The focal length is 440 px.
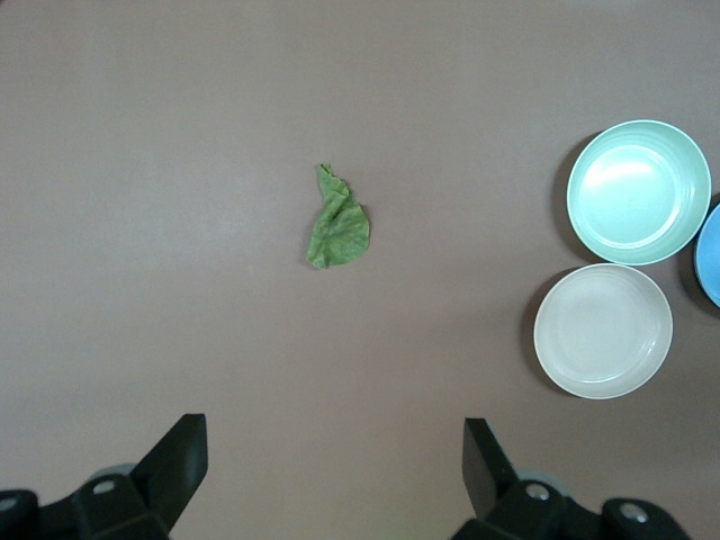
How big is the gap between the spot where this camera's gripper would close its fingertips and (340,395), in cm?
50.6

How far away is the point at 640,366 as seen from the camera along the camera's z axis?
63.2cm

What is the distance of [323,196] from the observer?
2.042 feet

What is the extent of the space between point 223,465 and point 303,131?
51.7 cm

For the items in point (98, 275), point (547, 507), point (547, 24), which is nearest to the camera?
point (547, 507)

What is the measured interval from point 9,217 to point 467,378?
712 millimetres

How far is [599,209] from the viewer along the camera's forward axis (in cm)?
61.4

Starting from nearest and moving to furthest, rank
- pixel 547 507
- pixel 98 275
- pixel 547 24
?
pixel 547 507 → pixel 547 24 → pixel 98 275

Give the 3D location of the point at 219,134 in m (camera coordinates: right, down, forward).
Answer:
(-0.203, -0.199, 0.615)

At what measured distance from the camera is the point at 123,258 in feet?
2.084

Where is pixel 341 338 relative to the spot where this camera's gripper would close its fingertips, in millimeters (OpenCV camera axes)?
(-22, 31, 481)

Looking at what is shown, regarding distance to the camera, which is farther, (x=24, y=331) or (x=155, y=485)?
(x=24, y=331)

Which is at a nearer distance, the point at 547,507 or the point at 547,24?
the point at 547,507

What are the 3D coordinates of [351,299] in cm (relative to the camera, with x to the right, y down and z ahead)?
(-1.8, 3.6, 63.9)

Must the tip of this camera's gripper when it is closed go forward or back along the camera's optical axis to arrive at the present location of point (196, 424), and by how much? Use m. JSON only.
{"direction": "back", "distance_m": 0.024}

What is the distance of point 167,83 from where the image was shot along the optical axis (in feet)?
1.993

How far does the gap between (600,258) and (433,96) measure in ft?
1.095

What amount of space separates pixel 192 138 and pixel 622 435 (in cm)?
77.4

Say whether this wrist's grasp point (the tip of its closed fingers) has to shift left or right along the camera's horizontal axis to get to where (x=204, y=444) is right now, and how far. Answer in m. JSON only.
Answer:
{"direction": "left", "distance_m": 0.044}

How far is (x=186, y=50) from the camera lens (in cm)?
60.3

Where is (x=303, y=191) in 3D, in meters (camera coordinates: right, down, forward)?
(-0.086, -0.119, 0.623)

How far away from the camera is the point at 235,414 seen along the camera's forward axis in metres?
0.660

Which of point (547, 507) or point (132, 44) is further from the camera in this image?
point (132, 44)

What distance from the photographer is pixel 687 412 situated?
65.2cm

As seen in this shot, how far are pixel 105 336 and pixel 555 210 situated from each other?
2.255ft

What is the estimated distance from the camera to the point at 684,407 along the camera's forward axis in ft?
2.137

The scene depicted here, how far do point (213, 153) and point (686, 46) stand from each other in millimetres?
676
